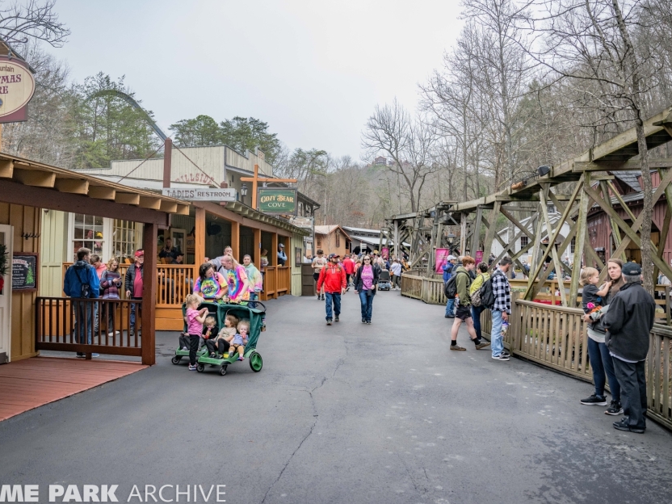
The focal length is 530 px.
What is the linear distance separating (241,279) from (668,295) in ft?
29.6

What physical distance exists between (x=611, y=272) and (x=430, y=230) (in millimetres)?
22645

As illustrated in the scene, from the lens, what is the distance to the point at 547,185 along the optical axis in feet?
35.3

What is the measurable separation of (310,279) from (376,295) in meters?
3.18

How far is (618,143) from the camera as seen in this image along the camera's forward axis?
318 inches

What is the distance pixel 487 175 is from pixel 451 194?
279 cm

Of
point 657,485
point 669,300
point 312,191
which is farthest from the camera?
point 312,191

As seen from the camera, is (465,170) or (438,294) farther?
(465,170)

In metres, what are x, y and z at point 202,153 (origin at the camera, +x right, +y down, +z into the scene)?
(-6.92, -5.08, 27.10)

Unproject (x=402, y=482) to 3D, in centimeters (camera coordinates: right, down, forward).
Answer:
(51, 177, 409)

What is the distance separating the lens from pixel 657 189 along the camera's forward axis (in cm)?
820

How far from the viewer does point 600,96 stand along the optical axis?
743cm

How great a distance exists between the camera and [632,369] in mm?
5405

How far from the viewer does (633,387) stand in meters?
5.40

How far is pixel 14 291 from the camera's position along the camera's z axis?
832cm

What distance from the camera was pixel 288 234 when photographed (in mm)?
22866

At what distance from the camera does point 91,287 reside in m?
9.01

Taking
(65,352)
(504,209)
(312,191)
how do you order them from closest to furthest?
(65,352), (504,209), (312,191)

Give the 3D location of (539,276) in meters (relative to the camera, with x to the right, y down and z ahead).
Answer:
(4.15, 0.50, 10.82)

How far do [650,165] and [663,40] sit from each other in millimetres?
10115

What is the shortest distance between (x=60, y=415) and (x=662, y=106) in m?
20.3

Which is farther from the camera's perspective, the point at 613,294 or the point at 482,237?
the point at 482,237

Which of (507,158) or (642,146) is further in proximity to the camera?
(507,158)
